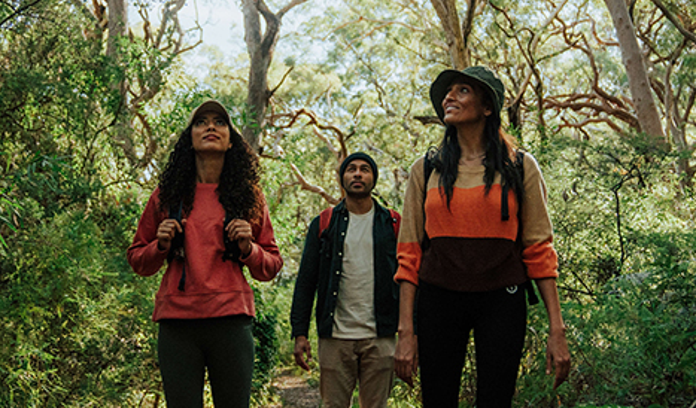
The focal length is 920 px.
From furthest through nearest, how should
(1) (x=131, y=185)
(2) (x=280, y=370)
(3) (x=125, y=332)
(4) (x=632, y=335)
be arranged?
(2) (x=280, y=370) → (1) (x=131, y=185) → (3) (x=125, y=332) → (4) (x=632, y=335)

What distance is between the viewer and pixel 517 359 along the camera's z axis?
3496mm

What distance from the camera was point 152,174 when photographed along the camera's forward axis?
9029 mm

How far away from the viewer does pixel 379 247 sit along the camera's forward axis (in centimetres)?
501

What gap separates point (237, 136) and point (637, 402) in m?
2.05

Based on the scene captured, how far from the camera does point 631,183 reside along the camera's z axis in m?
11.6

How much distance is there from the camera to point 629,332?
437 cm

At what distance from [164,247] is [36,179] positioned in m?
1.34

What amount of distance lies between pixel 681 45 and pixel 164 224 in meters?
17.9

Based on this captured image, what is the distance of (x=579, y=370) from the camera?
522cm

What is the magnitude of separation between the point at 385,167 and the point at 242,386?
981 inches

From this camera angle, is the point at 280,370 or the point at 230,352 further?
the point at 280,370

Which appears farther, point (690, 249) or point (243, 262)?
point (690, 249)

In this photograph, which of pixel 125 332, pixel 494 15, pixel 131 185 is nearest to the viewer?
pixel 125 332

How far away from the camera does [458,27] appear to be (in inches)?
450

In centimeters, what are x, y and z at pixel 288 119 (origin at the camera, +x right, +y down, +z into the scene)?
(-162, -229, 2461)

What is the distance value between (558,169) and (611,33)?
593 inches

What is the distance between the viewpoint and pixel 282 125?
2358cm

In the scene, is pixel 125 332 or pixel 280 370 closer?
pixel 125 332

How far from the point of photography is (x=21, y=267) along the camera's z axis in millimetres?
4831

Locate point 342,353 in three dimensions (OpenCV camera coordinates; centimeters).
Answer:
(-3, 79, 497)

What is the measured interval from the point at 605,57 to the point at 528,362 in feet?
66.5

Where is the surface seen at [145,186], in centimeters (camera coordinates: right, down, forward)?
(-166, -15, 748)
